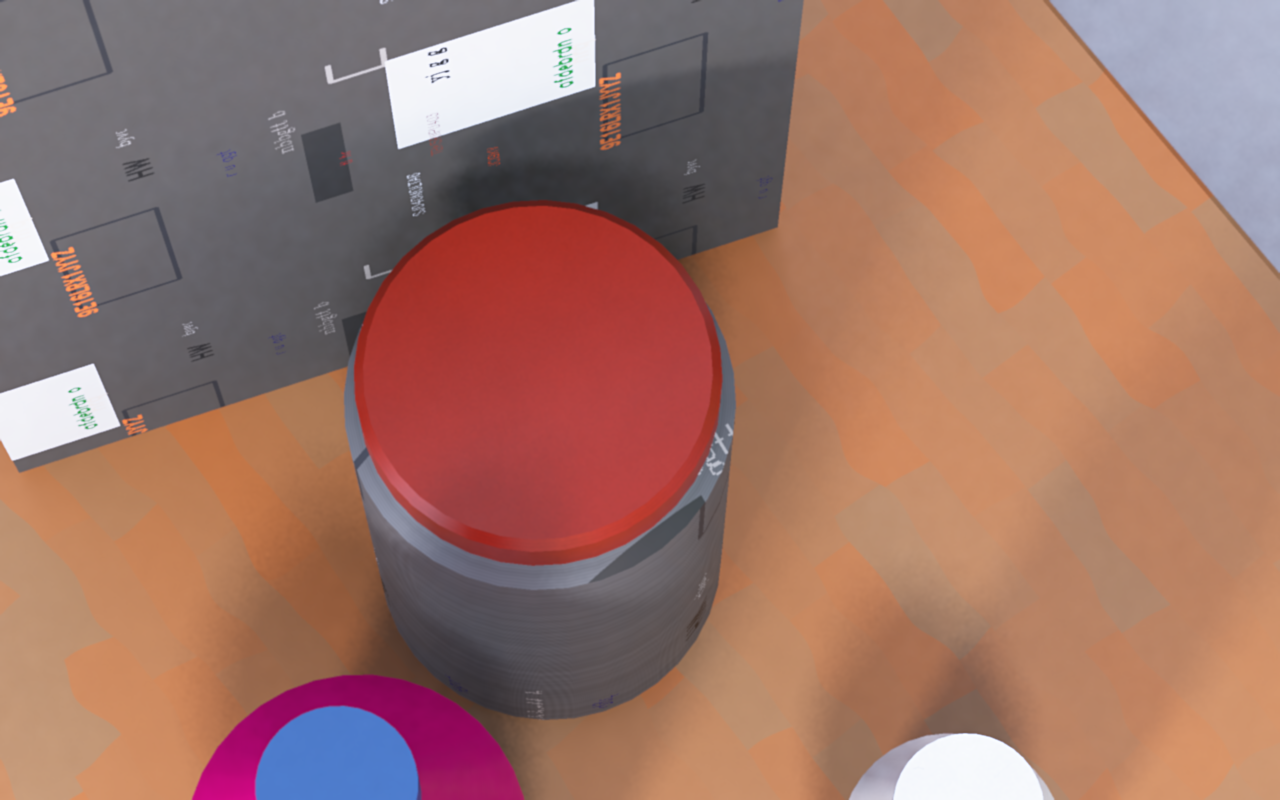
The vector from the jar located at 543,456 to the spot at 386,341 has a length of 4.0cm.
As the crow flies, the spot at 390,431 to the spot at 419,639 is 11.6cm.
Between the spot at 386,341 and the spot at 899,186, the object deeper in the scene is the spot at 899,186.
